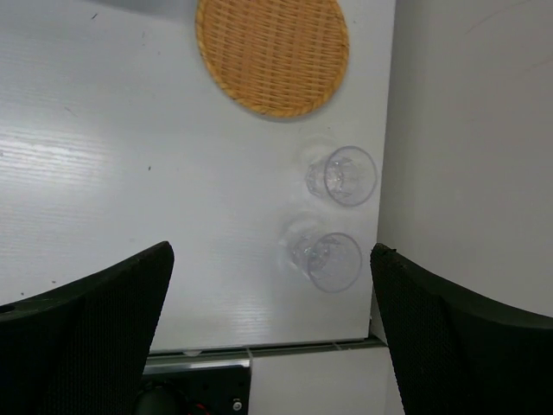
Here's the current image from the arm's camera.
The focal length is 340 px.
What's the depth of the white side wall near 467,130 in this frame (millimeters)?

About 354 mm

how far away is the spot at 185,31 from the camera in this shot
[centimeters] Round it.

About 36 cm

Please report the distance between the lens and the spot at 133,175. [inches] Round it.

About 14 in

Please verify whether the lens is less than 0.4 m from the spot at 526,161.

Yep

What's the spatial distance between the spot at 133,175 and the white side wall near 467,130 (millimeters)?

About 352 mm

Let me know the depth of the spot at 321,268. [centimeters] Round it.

About 43 cm

